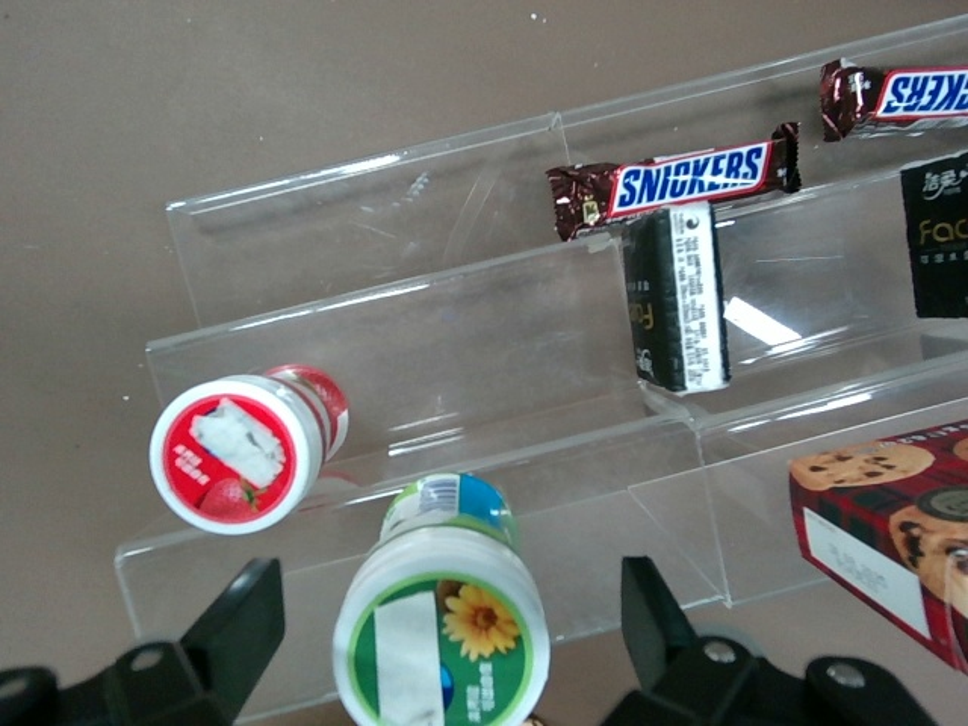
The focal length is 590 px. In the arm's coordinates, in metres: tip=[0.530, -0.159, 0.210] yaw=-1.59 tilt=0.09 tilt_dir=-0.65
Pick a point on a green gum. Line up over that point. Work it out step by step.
Green gum: at (440, 619)
Spot straight below the gripper: (454, 563)
Error right in the image ~ -0.003 m
Error up in the image ~ -0.009 m
Image right, in the arm's axes = (cos(yaw), sin(yaw)) = (cos(-1.59), sin(-1.59)) = (-0.019, -1.000)
Image up, in the arm's axes = (-sin(yaw), cos(yaw)) = (1.000, -0.019)
Move = error right * image right + error up * image up = -0.003 * (-0.019, -1.000) + (-0.009) * (1.000, -0.019) = (-0.009, 0.003) m
Target = tip + move = (0.530, -0.159) + (-0.009, 0.003) = (0.521, -0.156) m
Length of the move = sqrt((-0.009)**2 + 0.003**2) = 0.009 m
Lined up already (within 0.02 m)? 0.009 < 0.02, so yes
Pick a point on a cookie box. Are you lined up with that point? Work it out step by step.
Cookie box: at (893, 522)
Spot straight below the gripper: (454, 563)
Error right in the image ~ 0.130 m
Error up in the image ~ 0.002 m
Image right, in the arm's axes = (cos(yaw), sin(yaw)) = (cos(-1.59), sin(-1.59)) = (-0.019, -1.000)
Image up, in the arm's axes = (-sin(yaw), cos(yaw)) = (1.000, -0.019)
Move = error right * image right + error up * image up = 0.130 * (-0.019, -1.000) + 0.002 * (1.000, -0.019) = (0.000, -0.130) m
Target = tip + move = (0.530, -0.159) + (0.000, -0.130) = (0.530, -0.289) m
Length of the move = sqrt(0.000**2 + (-0.130)**2) = 0.130 m
Lined up (within 0.02 m)? 0.130 >= 0.02, so no
